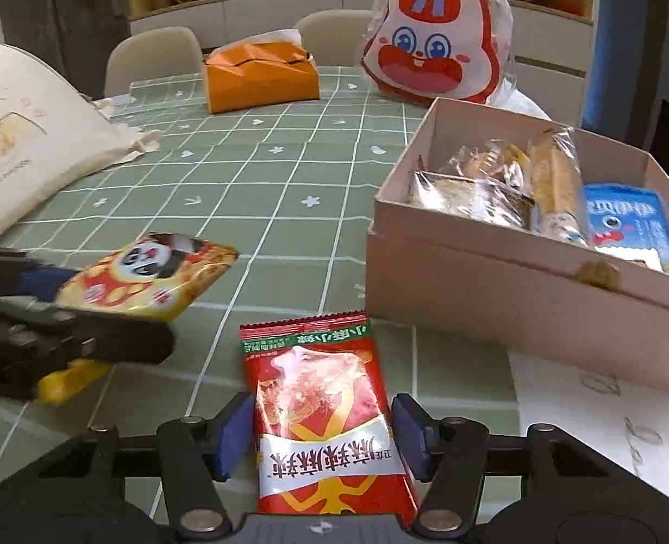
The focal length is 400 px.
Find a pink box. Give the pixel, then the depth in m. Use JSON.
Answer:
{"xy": [535, 286], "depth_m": 0.164}

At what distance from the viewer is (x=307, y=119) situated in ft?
1.512

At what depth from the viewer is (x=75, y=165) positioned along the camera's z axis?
35.7cm

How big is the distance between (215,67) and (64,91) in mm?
198

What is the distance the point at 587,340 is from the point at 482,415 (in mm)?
66

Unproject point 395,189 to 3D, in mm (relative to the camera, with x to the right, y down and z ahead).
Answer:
(31, -42, 201)

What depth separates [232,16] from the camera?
1.178 metres

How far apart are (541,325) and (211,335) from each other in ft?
0.541

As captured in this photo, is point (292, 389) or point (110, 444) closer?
point (110, 444)

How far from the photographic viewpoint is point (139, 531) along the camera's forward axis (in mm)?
46

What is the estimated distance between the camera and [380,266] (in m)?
0.190

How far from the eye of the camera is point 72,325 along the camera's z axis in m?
0.114

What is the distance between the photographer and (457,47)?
438mm

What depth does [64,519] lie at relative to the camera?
44mm

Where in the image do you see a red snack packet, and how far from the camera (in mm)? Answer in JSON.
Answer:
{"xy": [323, 417], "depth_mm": 133}

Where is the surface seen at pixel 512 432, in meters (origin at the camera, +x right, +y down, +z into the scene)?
(0.078, 0.068, 0.154)

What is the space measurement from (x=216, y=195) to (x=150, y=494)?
0.800 feet

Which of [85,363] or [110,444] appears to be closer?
[110,444]

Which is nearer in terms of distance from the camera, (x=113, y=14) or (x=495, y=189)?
(x=495, y=189)
